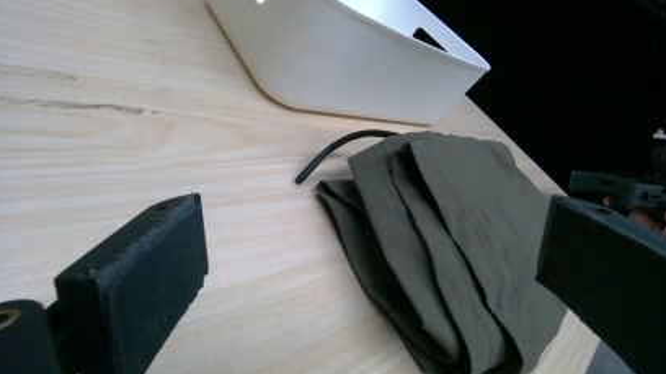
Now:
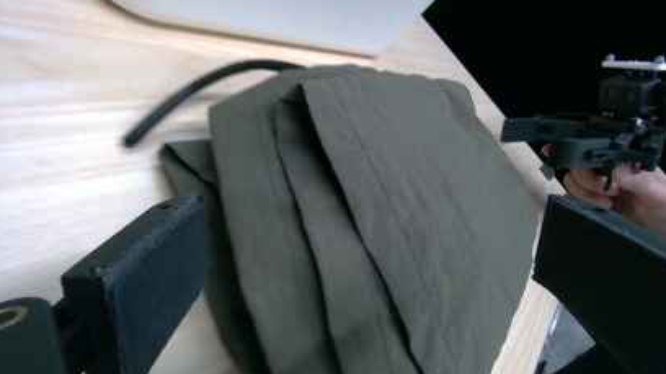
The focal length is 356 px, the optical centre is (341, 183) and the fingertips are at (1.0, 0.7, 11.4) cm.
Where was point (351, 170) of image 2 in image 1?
[440, 193]
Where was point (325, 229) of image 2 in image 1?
[428, 227]
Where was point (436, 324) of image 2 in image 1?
[503, 293]
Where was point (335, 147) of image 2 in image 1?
[430, 179]
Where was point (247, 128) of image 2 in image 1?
[374, 170]
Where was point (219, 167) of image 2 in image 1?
[361, 192]
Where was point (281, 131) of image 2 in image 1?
[395, 171]
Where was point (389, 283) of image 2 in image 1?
[469, 261]
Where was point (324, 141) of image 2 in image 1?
[424, 175]
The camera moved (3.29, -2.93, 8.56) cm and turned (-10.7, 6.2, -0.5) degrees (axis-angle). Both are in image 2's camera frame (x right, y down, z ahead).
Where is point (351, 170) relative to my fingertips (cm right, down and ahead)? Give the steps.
In image 1: (440, 193)
Lens distortion: small
Corrected for the turn = (440, 193) rotated by (10.7, -6.2, 0.5) degrees = (401, 127)
Parallax in x = 401 − 351 = 50 px
Pixels from centre = 401 − 341 = 60 px
Depth = (focal length × move right − pixels from centre × move ahead) ÷ parallax = (356 × 3.29 − 60 × 8.56) ÷ 50 = (1171.24 − 513.6) ÷ 50 = 657.64 ÷ 50 = 13.2 cm
Right of the camera = (x − centre x) × depth ÷ focal length = (351 − 341) × 13.2 ÷ 356 = 0.4 cm
Down from the camera = (y − centre y) × depth ÷ focal length = (170 − 183) × 13.2 ÷ 356 = -0.5 cm
Offset = (right, down, depth) − fingertips = (0.4, -0.5, 13.2) − (1.0, 0.7, 11.4) = (-0.6, -1.2, 1.8) cm
Between the fingers? no
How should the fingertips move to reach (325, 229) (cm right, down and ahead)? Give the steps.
In image 1: (428, 227)
Lens distortion: small
Corrected for the turn = (428, 227) rotated by (10.7, -6.2, 0.5) degrees = (388, 161)
Parallax in y = 161 − 229 = -68 px
Pixels from centre = 161 − 183 = -22 px
Depth = (focal length × move down − pixels from centre × move ahead) ÷ parallax = (356 × (-2.93) − (-22) × 8.56) ÷ (-68) = (-1043.08 − (-188.32)) ÷ (-68) = -854.76 ÷ (-68) = 12.6 cm
Right of the camera = (x − centre x) × depth ÷ focal length = (325 − 341) × 12.6 ÷ 356 = -0.6 cm
Down from the camera = (y − centre y) × depth ÷ focal length = (229 − 183) × 12.6 ÷ 356 = 1.6 cm
Offset = (right, down, depth) − fingertips = (-0.6, 1.6, 12.6) − (1.0, 0.7, 11.4) = (-1.6, 0.9, 1.2) cm
Between the fingers? maybe
